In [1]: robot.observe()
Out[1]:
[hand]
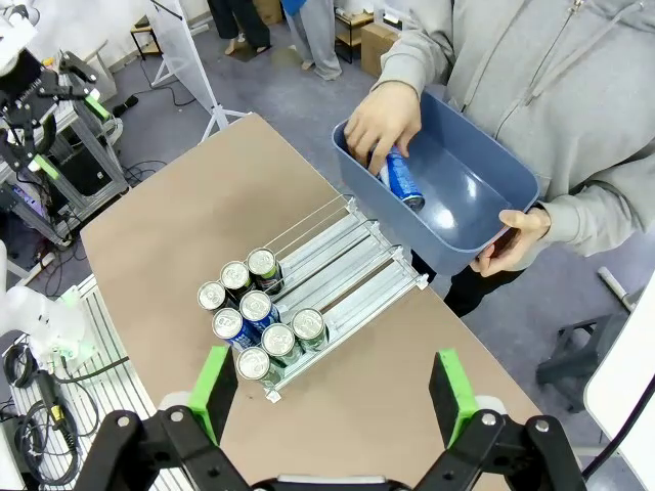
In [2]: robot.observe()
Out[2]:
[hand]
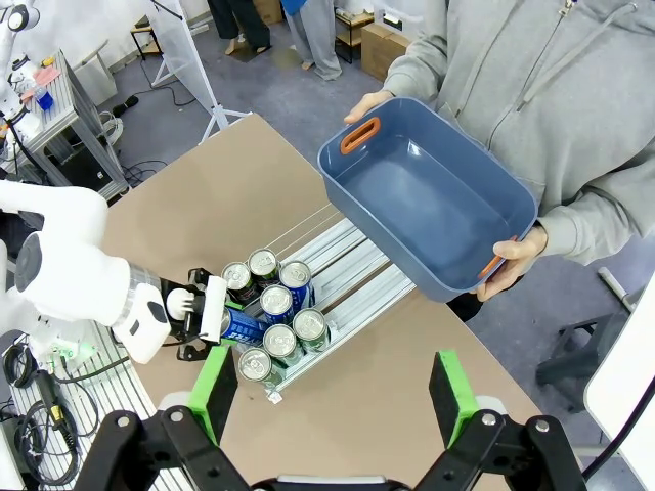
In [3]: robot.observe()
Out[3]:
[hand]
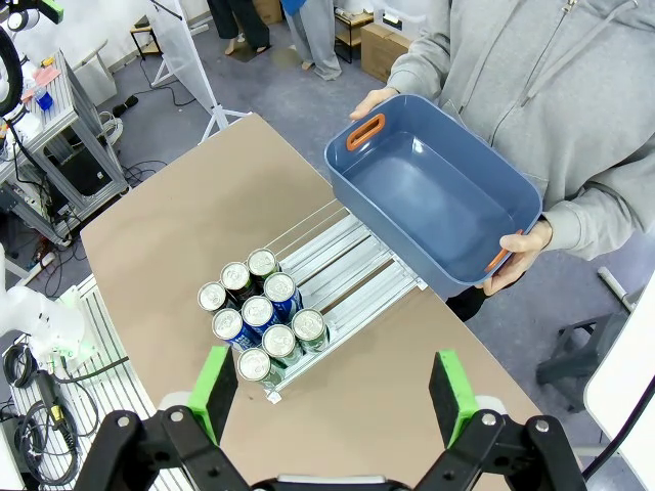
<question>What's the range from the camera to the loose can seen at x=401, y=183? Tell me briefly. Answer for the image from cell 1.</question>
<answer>Roughly 0.54 m from the viewpoint.</answer>
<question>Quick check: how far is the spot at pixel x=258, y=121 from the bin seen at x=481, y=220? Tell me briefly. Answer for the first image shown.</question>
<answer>Straight line: 0.66 m.</answer>
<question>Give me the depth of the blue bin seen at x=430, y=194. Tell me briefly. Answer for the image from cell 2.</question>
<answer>0.58 m.</answer>
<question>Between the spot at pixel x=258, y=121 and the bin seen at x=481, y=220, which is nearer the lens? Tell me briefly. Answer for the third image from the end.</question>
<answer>The bin seen at x=481, y=220, by the look of it.</answer>
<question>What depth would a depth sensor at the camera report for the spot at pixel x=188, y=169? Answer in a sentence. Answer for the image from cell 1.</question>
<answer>The camera is 0.90 m from the spot at pixel x=188, y=169.</answer>
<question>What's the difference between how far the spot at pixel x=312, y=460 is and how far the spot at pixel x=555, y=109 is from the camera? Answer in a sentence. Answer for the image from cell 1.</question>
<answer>It's 0.18 m deeper.</answer>
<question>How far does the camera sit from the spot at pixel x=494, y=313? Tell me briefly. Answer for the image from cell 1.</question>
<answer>Approximately 1.59 m.</answer>
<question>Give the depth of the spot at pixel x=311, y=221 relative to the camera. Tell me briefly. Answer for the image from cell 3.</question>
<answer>Roughly 0.81 m from the viewpoint.</answer>
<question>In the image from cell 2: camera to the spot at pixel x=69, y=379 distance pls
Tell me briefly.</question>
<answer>0.78 m from the camera.</answer>
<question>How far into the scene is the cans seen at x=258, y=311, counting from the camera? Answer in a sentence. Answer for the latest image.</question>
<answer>Its depth is about 0.58 m.</answer>
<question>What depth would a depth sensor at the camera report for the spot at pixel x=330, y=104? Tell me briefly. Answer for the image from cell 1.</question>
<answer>Looks like 2.16 m.</answer>
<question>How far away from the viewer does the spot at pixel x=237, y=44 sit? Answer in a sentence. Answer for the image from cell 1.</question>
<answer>I'd estimate 2.45 m.</answer>
